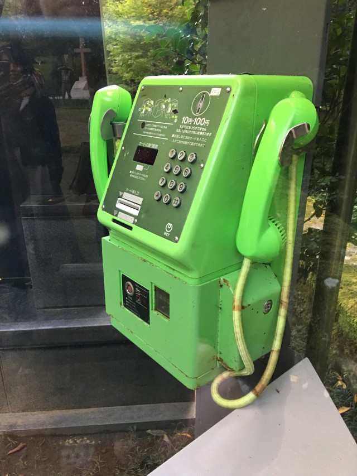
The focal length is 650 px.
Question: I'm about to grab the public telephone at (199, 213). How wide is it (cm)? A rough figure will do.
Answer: 26 cm.

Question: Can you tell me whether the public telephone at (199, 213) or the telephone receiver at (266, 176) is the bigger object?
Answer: The public telephone.

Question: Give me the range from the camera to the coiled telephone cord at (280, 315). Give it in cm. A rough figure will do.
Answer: 92 cm.

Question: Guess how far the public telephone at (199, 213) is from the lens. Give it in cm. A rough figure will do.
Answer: 83 cm.

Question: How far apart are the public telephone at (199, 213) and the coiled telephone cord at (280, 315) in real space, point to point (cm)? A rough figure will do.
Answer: 21 cm.

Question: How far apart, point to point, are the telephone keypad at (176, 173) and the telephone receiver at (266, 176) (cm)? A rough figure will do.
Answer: 12 cm.

